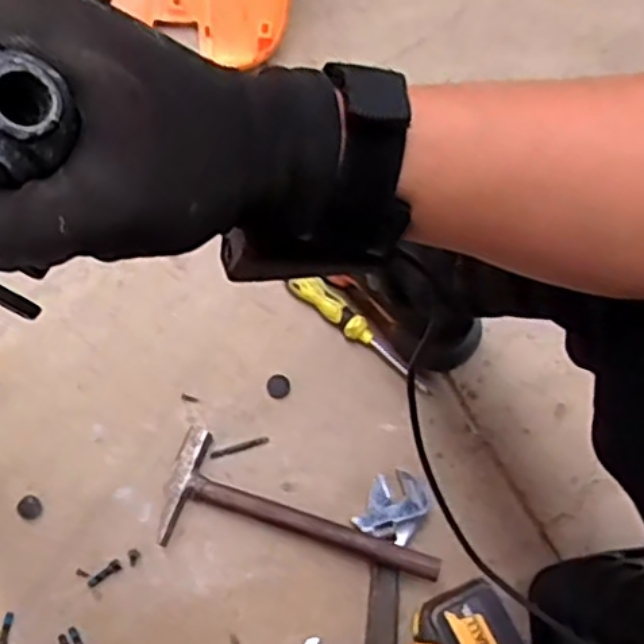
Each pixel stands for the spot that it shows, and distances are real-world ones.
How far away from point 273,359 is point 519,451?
276 mm

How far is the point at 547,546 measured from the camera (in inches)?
29.73

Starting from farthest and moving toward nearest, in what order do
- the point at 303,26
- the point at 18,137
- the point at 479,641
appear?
the point at 303,26 → the point at 479,641 → the point at 18,137

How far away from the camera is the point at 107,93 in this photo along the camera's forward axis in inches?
8.05

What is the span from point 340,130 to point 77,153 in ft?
0.271

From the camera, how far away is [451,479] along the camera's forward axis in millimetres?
778

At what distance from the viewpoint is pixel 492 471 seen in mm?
785

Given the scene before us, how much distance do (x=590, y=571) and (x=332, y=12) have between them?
2.353 feet

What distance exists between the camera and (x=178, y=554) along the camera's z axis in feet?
2.404

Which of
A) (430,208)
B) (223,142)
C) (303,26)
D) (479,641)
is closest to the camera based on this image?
(223,142)

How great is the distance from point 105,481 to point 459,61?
2.166 feet

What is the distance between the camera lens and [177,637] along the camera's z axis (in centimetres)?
70.6

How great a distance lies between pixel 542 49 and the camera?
39.09 inches

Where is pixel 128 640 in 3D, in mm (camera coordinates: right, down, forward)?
(-188, 310, 703)

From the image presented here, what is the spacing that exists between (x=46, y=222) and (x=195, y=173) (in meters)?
0.045

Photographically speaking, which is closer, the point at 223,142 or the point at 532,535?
the point at 223,142

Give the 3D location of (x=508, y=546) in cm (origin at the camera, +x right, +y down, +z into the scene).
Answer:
(18.7, 22.6, 75.4)

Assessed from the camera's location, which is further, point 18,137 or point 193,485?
point 193,485

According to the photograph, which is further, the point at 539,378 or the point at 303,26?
the point at 303,26

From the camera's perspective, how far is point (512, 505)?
771mm

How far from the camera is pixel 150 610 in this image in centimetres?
71.4

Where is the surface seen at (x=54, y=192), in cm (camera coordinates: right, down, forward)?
(-7.1, -3.4, 19.8)

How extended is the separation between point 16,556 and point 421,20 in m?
0.787
